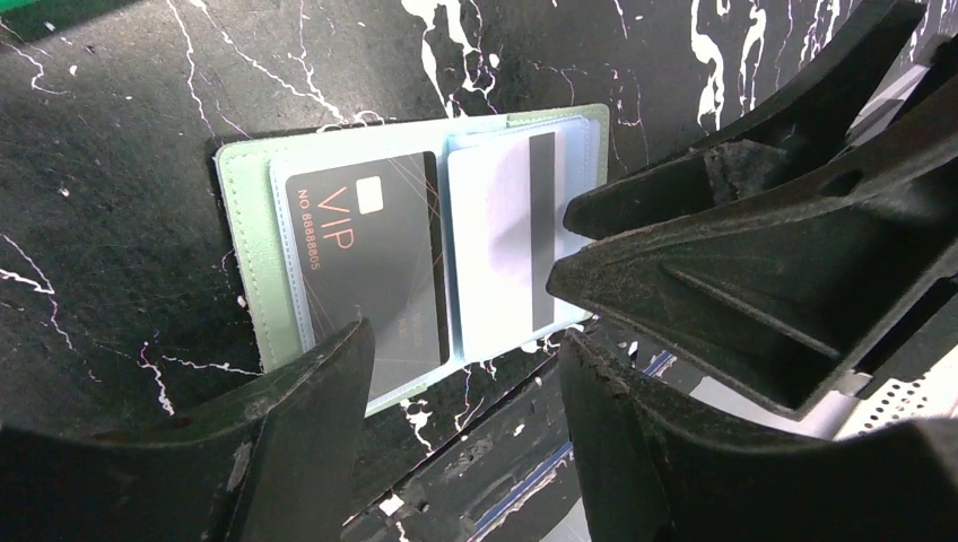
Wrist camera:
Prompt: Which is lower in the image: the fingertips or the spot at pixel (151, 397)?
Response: the spot at pixel (151, 397)

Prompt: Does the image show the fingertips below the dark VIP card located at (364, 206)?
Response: yes

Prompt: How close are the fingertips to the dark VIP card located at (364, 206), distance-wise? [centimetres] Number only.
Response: 5.2

